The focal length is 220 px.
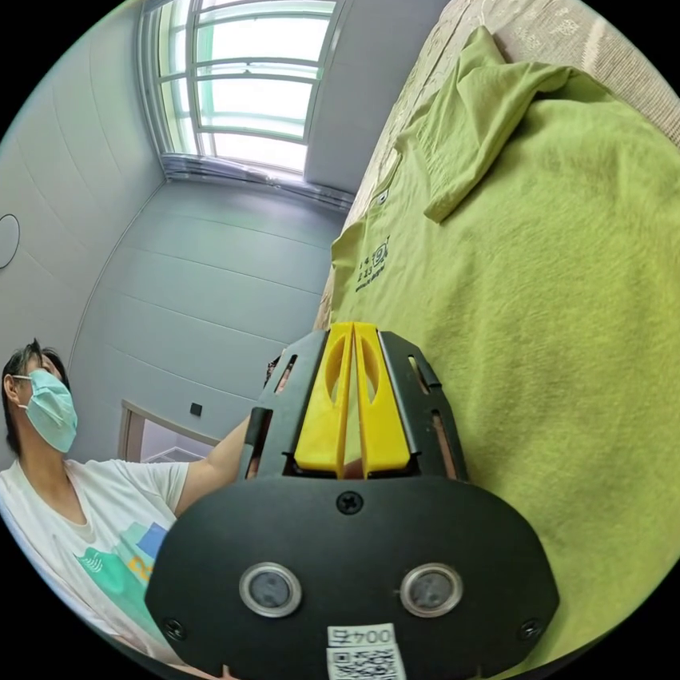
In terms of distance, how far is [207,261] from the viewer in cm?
211.7

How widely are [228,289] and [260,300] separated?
0.359 metres

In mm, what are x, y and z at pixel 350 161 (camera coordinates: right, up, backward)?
(75, 1845, -1881)

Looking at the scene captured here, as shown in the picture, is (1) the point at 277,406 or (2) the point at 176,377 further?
(2) the point at 176,377

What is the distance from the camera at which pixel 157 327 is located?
1892 millimetres

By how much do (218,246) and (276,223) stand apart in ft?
2.395

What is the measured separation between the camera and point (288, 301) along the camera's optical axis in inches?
89.34

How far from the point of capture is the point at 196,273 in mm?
2071

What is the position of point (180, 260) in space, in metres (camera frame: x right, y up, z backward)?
(-1.777, 0.853, -2.043)

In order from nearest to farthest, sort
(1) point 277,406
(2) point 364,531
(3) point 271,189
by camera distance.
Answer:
(2) point 364,531 < (1) point 277,406 < (3) point 271,189

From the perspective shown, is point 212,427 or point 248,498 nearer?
point 248,498

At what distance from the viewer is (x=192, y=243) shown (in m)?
2.102

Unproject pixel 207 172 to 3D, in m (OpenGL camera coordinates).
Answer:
(-1.702, 2.045, -2.048)

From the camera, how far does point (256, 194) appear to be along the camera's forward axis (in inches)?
93.77

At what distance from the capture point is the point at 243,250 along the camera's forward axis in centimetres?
223.8

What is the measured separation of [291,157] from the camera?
2.100 metres

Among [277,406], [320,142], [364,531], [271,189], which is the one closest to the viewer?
[364,531]

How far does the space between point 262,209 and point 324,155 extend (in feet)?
3.223

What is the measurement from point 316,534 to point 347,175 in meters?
2.755

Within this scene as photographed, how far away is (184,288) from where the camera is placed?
2.018 meters

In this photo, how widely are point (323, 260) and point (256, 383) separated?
59.40 inches

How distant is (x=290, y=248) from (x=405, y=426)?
8.580 feet

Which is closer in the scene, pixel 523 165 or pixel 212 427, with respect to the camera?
pixel 523 165
